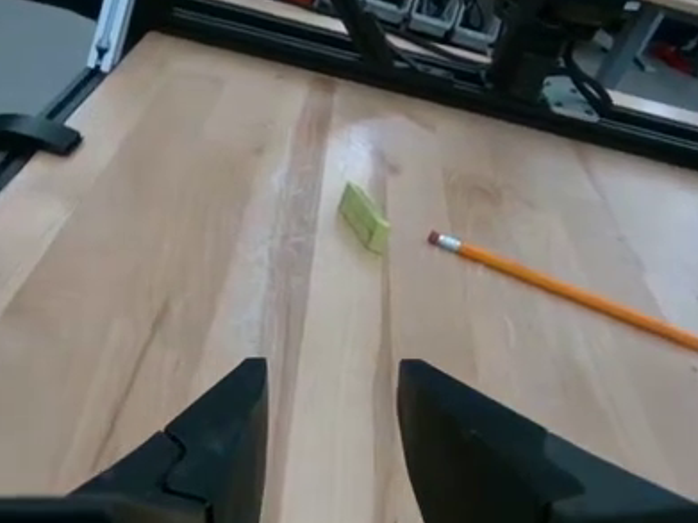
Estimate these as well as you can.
Under 19cm from the camera, the orange pencil @ (577, 297)? Return JSON.
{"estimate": false}
Under 9.9cm from the camera, the spot at pixel (152, 373)? Return JSON.
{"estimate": false}
Under 70cm from the camera, the spot at pixel (611, 281)? Return JSON.
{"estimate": true}
Under 16cm from the camera, the spot at pixel (290, 268)? Return JSON.
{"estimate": false}
Under 20cm from the camera, the spot at pixel (552, 175)? Return JSON.
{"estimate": false}
Under 11cm from the camera, the spot at pixel (93, 372)? Return JSON.
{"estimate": false}
Distance of the spot at pixel (661, 225) from the lens? I need it in cm. Return JSON.
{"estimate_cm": 50.4}
